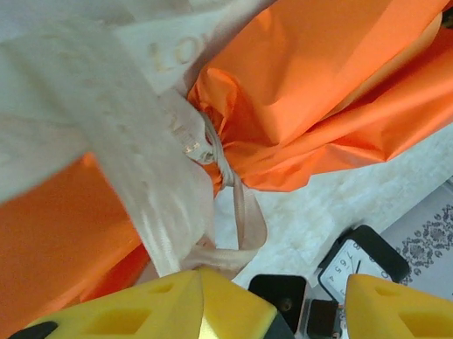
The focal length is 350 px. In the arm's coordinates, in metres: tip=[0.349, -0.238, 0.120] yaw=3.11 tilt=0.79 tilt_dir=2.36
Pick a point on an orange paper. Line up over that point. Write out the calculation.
Orange paper: pixel (346, 64)
Going straight down, the gripper lands at: (126, 79)
Error right in the picture ≈ 0.074 m
Error up in the picture ≈ 0.006 m
Picture right, in the arm's axes = (cos(yaw), sin(yaw)) = (cos(3.11), sin(3.11)) = (-1.000, 0.032)
Picture up, in the arm's axes = (-sin(yaw), cos(yaw)) = (-0.032, -1.000)
Move = error right × picture right + error up × picture up = 0.074 × (-1.000, 0.032) + 0.006 × (-0.032, -1.000) = (-0.074, -0.004) m
New position = tip + move = (0.349, -0.238) + (-0.074, -0.004) = (0.275, -0.242) m
Distance to move = √((-0.074)² + (-0.004)²) = 0.074 m
Lined up before moving (within 0.02 m)? 0.074 ≥ 0.02, so no
